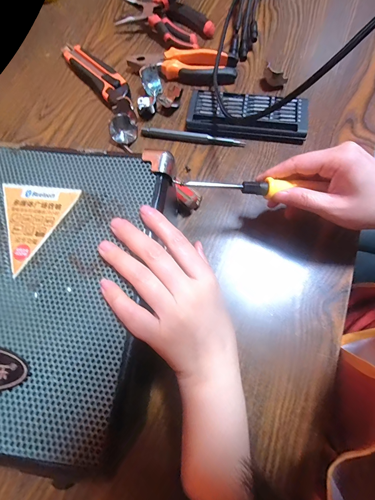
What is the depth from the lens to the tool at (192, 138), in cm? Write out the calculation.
Opposite edges: (141, 131), (245, 144)
Physical span across the line of sight ~ 13.9 cm
Apparent span = sqrt((245 - 141)**2 + (144 - 131)**2) = 105 px
Focal length ~ 250 px
Depth = focal length * physical span / apparent span = 250 * 13.9 / 105 = 33.1 cm
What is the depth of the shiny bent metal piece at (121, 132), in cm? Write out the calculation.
Opposite edges: (123, 113), (123, 145)
Physical span across the line of sight ~ 4.3 cm
Apparent span = 145 - 113 = 32 px
Depth = focal length * physical span / apparent span = 250 * 4.3 / 32 = 33.6 cm
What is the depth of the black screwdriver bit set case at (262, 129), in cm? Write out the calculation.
Opposite edges: (187, 112), (308, 122)
Physical span across the line of sight ~ 16.4 cm
Apparent span = sqrt((308 - 187)**2 + (122 - 112)**2) = 121 px
Depth = focal length * physical span / apparent span = 250 * 16.4 / 121 = 33.9 cm
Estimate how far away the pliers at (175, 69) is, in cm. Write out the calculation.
Opposite edges: (128, 65), (235, 68)
Physical span across the line of sight ~ 15.9 cm
Apparent span = sqrt((235 - 128)**2 + (68 - 65)**2) = 107 px
Depth = focal length * physical span / apparent span = 250 * 15.9 / 107 = 37.1 cm
